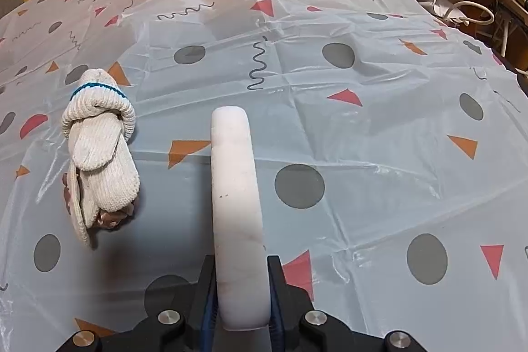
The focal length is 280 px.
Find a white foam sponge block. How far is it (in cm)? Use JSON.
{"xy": [236, 199], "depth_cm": 10.4}
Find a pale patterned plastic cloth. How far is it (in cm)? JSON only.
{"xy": [384, 144], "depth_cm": 17.7}
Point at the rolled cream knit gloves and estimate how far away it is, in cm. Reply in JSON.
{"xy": [102, 144], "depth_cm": 14.4}
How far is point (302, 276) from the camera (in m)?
0.142
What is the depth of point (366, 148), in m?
0.177
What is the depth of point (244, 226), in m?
0.099
